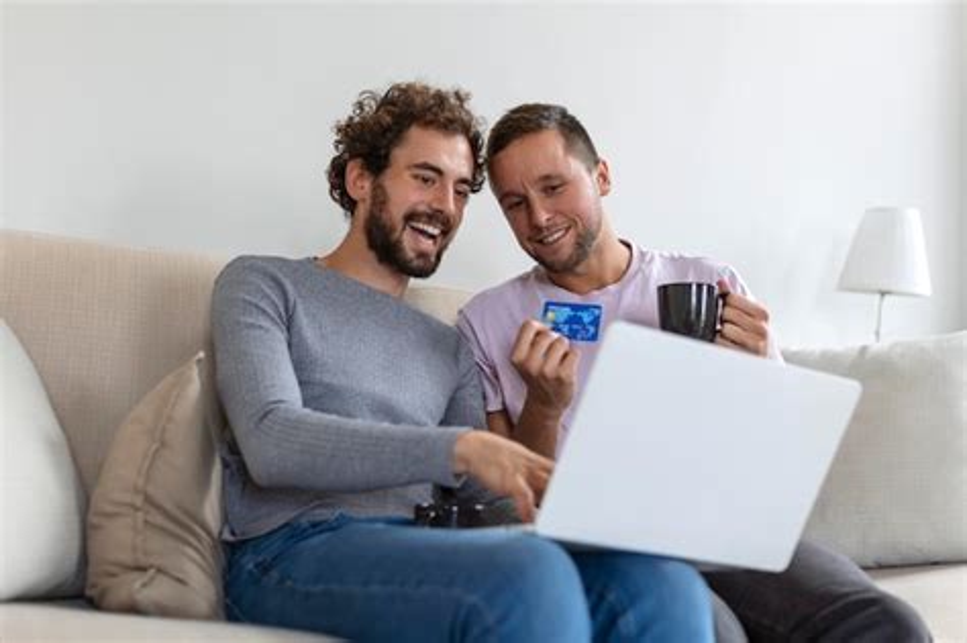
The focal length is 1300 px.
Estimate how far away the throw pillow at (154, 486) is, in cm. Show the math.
Edges: (199, 351), (199, 619)
Physical size ≈ 32.3 cm
Size in the image = 619 - 351 = 268 px
Distance from the camera = focal length · physical size / size in the image = 1300 · 32.3 / 268 = 156.7 cm
